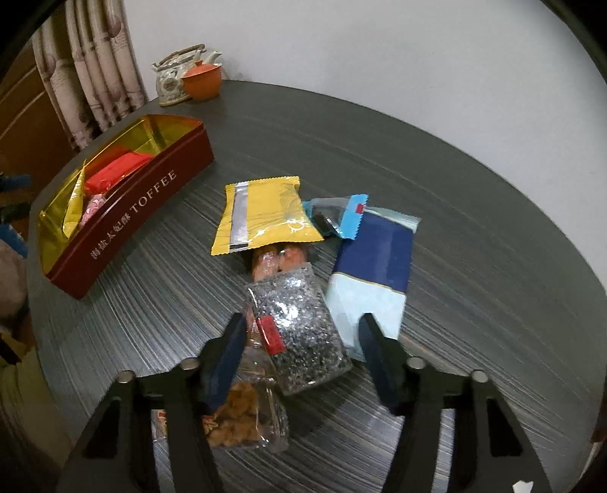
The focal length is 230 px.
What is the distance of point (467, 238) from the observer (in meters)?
0.191

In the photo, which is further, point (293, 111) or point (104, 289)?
point (293, 111)

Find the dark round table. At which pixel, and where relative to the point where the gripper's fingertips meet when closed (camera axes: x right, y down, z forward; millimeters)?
[474,228], offset (184, -68, 69)

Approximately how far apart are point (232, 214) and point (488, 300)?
234 millimetres

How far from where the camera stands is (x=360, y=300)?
0.480ft

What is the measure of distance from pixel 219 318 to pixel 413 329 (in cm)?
14.2

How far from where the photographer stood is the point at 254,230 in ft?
0.529

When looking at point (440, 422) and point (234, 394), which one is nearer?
point (440, 422)

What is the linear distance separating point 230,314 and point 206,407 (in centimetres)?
10.1

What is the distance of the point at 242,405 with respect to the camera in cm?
10.8

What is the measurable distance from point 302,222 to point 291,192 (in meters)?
0.039

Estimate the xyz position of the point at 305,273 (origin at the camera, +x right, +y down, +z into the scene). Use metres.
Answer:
(0.002, 0.008, 0.122)

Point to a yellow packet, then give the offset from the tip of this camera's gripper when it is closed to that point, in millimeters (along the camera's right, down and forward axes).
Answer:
(262, 216), offset (-30, -67, 41)

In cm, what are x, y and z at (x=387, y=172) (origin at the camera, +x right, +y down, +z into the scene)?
(9.5, -9.4, 23.5)

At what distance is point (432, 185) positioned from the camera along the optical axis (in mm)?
227

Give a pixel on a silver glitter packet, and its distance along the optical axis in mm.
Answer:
(300,334), 110 mm

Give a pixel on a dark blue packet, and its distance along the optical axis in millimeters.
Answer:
[376,258], 161 millimeters

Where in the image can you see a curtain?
[95,76]

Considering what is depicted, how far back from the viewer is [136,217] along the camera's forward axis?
7.60 inches

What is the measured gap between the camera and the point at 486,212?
210 mm

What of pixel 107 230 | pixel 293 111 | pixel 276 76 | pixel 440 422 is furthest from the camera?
pixel 276 76

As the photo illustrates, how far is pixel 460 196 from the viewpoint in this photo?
0.725ft

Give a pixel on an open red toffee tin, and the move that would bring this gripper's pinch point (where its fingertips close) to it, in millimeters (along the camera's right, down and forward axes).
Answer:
(144, 216), offset (-166, -79, 73)
